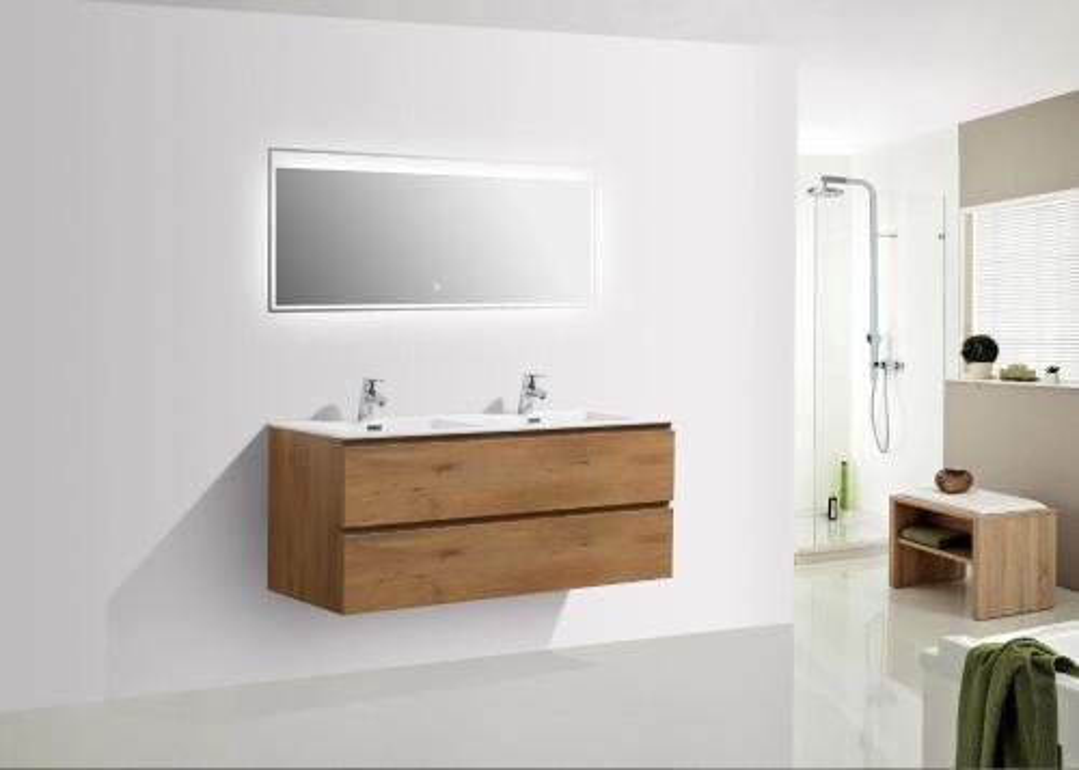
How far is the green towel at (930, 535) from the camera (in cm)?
562.1
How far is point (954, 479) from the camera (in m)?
5.723
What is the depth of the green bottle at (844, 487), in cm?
641.8
